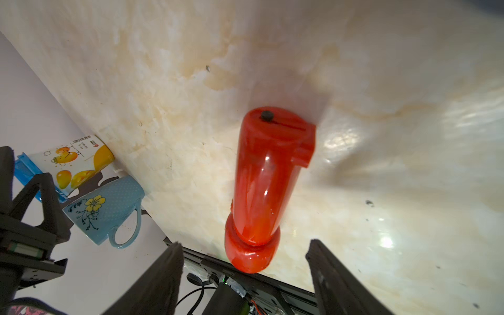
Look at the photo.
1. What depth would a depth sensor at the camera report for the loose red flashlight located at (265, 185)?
0.08 m
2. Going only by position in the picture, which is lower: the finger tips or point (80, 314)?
Point (80, 314)
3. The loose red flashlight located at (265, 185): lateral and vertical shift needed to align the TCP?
Right by 0.01 m, up by 0.04 m
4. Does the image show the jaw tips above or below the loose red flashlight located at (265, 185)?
Below
